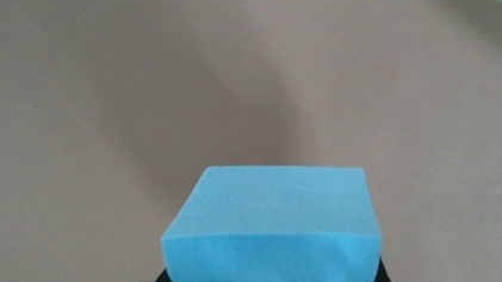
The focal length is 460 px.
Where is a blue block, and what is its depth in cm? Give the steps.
Location: (272, 246)
Edges: (169, 275), (375, 275)
Apparent size = 375 - 169 = 206 px
Physical size ≈ 5.2 cm
Distance = focal length · physical size / apparent size = 460 · 5.2 / 206 = 11.6 cm
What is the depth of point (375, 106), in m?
0.233
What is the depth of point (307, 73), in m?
0.232
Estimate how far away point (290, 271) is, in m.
0.118
